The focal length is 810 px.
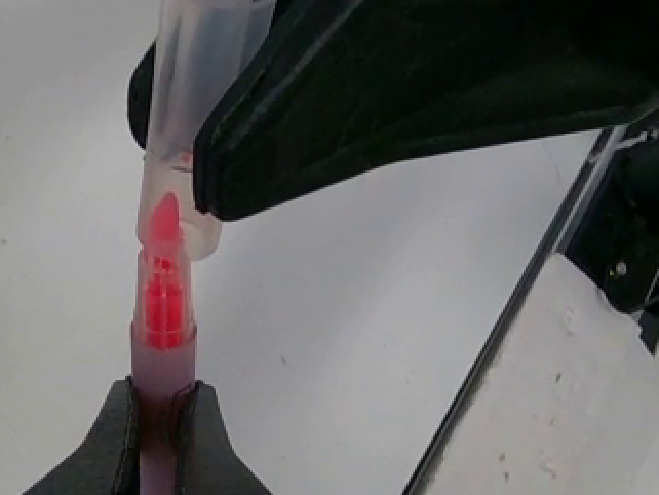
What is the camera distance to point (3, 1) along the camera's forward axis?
1.564 feet

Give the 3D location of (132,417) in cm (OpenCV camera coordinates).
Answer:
(-3.0, 2.6, 11.9)

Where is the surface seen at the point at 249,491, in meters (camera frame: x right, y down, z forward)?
(-0.009, 0.028, 0.091)

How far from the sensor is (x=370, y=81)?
0.108 meters

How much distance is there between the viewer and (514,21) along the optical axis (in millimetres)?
121

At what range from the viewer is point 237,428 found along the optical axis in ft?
1.515

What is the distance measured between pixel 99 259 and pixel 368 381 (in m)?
0.186

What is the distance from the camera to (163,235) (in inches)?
4.61

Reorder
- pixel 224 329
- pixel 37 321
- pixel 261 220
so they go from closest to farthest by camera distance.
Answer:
1. pixel 37 321
2. pixel 224 329
3. pixel 261 220

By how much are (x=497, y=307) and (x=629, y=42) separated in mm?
461

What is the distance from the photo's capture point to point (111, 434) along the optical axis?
4.33 inches

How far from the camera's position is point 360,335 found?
0.523m

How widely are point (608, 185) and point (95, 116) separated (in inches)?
15.52

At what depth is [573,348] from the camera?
601 millimetres

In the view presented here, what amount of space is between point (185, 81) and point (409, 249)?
469mm

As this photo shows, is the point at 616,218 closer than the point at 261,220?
No

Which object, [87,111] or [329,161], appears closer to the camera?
[329,161]

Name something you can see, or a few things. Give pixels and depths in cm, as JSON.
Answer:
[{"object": "thin pink pen", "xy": [163, 344], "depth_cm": 12.6}]
